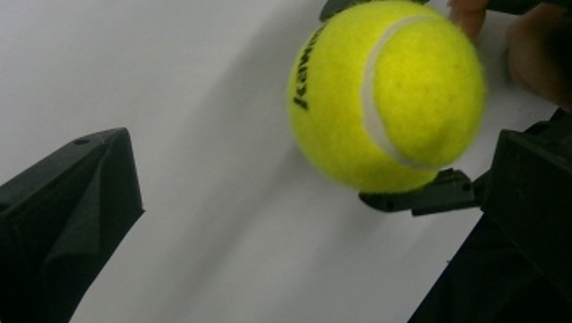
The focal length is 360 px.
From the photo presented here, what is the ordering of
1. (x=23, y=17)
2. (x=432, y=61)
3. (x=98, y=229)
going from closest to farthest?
(x=98, y=229)
(x=432, y=61)
(x=23, y=17)

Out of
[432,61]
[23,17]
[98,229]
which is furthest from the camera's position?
[23,17]

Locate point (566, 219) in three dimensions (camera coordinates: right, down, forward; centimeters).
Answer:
(5.6, 1.1, 6.8)

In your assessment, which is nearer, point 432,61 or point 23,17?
point 432,61

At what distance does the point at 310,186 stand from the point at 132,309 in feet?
0.366

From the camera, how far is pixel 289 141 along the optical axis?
18.8 centimetres

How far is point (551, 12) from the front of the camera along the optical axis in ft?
0.441

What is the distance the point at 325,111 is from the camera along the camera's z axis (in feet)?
0.347

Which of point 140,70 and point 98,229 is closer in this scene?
point 98,229

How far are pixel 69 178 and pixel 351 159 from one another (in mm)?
73

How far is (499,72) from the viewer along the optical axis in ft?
0.663

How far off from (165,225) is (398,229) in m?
0.128

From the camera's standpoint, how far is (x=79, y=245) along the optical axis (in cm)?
6.7

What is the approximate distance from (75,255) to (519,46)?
172 millimetres

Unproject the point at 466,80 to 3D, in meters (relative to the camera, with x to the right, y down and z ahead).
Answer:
(0.052, -0.023, 0.100)

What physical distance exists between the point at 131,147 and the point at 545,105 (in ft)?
0.756

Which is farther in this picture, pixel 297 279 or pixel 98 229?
pixel 297 279

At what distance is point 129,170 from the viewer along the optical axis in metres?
0.087

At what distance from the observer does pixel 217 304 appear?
7.45 inches

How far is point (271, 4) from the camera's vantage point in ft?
0.597

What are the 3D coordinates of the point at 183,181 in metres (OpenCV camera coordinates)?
(-0.052, 0.010, 0.182)

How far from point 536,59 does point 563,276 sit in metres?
0.107

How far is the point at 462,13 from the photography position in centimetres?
14.0
